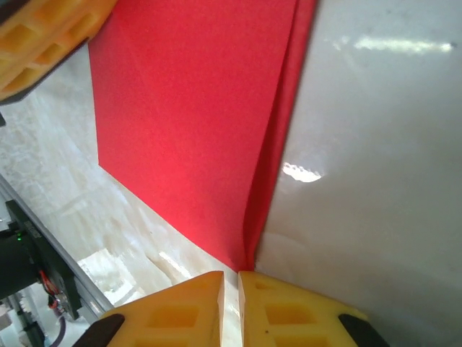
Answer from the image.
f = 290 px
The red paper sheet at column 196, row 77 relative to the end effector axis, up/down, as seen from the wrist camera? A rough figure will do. 63 mm up
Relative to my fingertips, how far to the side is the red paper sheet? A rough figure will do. 10 mm left
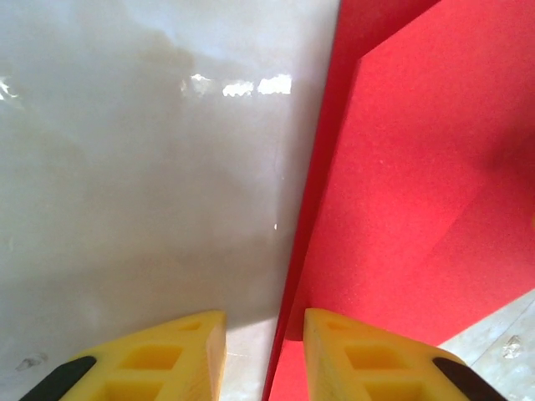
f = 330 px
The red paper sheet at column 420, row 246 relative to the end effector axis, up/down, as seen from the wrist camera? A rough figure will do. 11 mm up
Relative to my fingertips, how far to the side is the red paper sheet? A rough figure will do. 52 mm right
